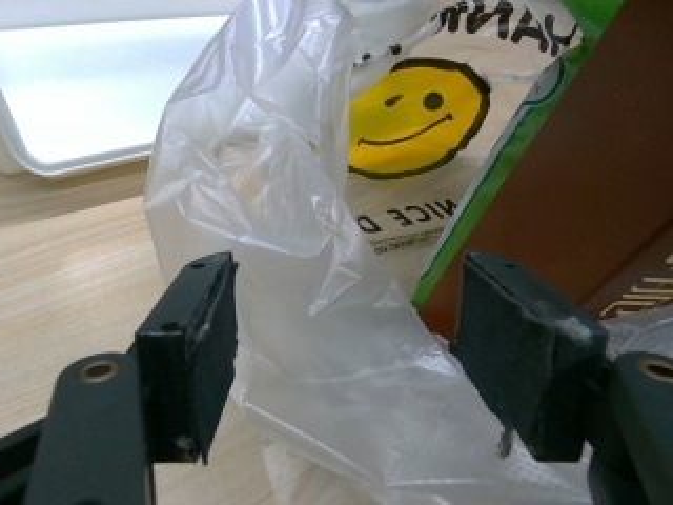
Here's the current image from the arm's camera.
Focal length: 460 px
Question: Give the depth of the spot at pixel column 83, row 301 relative to the camera.
Answer: Roughly 18.9 cm.

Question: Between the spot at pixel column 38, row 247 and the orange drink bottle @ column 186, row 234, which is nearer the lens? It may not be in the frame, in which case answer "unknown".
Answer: unknown

Question: How far would I have to move to get from the spot at pixel column 276, row 255 to the spot at pixel column 455, row 76 in a straight line?
Answer: Roughly 19.4 cm.

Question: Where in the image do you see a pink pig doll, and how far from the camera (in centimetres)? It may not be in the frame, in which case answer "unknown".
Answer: unknown

